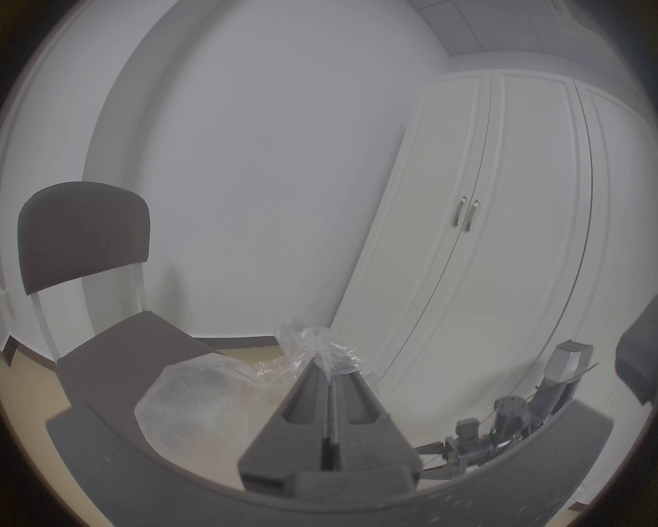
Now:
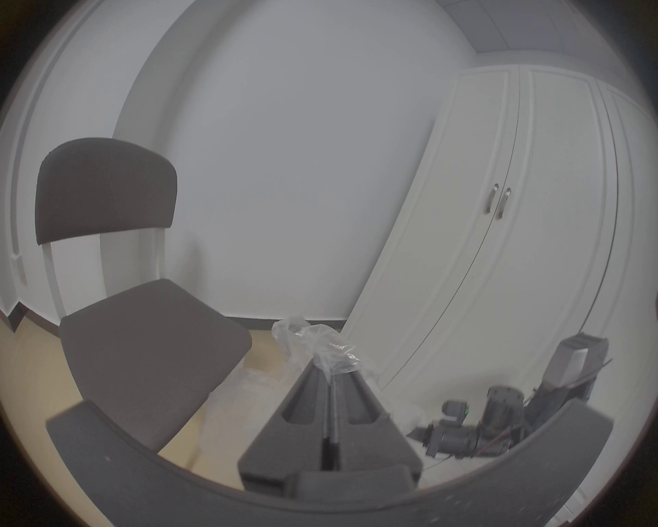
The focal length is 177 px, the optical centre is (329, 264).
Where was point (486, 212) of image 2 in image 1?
[454, 225]
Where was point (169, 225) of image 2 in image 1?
[145, 260]
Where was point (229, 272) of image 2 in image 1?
[209, 294]
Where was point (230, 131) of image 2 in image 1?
[199, 156]
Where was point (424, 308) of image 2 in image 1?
[398, 319]
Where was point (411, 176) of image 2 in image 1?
[382, 186]
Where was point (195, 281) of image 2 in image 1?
[176, 306]
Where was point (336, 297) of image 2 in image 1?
[316, 309]
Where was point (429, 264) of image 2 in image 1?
[401, 276]
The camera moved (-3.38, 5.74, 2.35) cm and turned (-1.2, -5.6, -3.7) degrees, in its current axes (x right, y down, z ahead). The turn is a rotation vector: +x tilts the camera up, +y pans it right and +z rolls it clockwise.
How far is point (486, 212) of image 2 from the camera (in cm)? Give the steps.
Same point in image 1: (454, 225)
Lens distortion: too large to triangulate
Estimated depth: about 45.1 cm
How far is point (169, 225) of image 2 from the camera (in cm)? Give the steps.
Same point in image 1: (145, 260)
Lens distortion: too large to triangulate
Estimated depth: about 39.8 cm
